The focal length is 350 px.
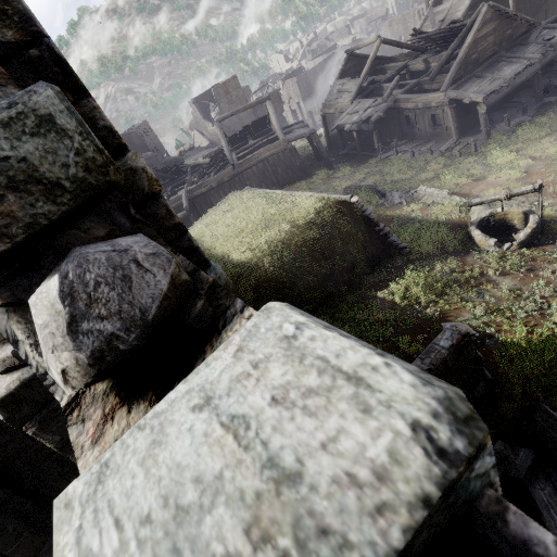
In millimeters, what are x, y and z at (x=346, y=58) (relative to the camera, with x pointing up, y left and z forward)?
(20893, -6326, 34404)

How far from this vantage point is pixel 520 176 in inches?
691

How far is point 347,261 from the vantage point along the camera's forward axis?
1307 centimetres

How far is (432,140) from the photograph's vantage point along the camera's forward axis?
26.2 meters

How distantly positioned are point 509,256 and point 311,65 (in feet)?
234

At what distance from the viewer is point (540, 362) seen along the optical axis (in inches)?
318

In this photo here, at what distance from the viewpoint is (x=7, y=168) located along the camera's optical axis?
130cm

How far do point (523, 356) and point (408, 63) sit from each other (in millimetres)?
32197

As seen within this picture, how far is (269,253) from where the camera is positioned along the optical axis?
41.1ft

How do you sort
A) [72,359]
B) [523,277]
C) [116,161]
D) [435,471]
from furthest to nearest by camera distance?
[523,277]
[116,161]
[72,359]
[435,471]

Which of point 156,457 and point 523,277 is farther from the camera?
point 523,277

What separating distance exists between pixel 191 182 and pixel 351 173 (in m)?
13.4

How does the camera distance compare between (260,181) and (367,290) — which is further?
(260,181)

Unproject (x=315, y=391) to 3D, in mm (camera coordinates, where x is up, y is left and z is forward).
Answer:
(-240, -76, 738)

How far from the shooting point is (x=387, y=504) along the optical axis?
0.54 metres

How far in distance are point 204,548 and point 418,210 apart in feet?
61.9

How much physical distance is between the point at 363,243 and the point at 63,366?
13028 millimetres

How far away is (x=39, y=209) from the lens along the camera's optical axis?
1.39 meters

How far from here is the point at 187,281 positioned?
50.1 inches

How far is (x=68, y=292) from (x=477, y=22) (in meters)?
29.6

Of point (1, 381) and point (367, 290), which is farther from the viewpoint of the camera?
point (367, 290)

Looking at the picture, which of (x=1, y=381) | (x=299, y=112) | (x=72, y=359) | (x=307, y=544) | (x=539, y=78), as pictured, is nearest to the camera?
(x=307, y=544)

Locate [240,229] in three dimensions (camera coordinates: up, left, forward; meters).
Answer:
(1.93, 1.56, 13.84)
